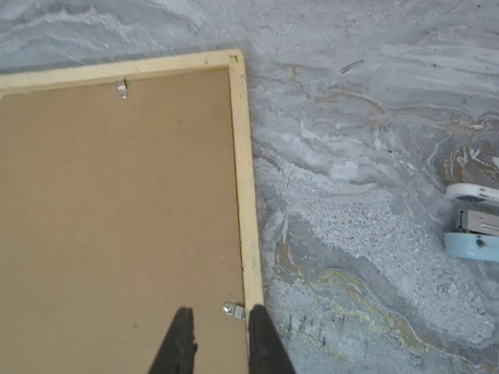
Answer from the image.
Q: L/R offset to the small metal clip @ (x=234, y=309) from the tips?
A: right 1.3 cm
Q: How far should the end effector advance along its axis to be level with the small metal clip @ (x=234, y=309)?
A: 11.2 cm
